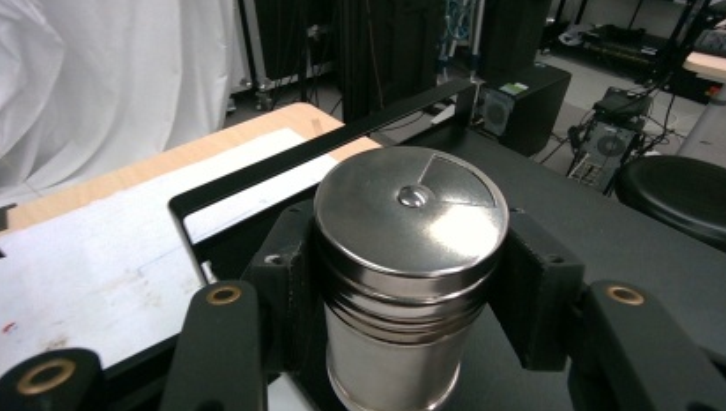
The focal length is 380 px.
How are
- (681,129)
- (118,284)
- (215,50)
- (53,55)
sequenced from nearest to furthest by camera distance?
(118,284) < (53,55) < (215,50) < (681,129)

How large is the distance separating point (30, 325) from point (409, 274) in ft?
1.305

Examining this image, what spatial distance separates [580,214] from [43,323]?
0.423 meters

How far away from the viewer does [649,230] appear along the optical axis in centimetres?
20.6

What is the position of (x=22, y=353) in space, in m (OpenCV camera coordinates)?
(-0.273, 0.118, 0.305)

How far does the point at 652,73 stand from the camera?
7.168 ft

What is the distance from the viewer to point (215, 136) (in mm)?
577

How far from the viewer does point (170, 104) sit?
1.534 m

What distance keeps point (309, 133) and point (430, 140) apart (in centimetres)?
34.4

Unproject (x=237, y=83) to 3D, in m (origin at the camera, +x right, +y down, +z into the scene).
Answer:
(-0.612, -0.591, 1.861)

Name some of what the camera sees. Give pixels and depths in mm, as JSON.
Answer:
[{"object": "steel shaker", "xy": [409, 279], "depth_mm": 67}]

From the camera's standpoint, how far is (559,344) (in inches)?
2.91

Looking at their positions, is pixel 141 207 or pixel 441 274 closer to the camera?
pixel 441 274

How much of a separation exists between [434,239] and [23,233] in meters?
0.501

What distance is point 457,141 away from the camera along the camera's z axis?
272 millimetres

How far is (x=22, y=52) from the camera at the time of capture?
1.233 m

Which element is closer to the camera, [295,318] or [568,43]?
[295,318]

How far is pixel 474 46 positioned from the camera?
214.0 cm
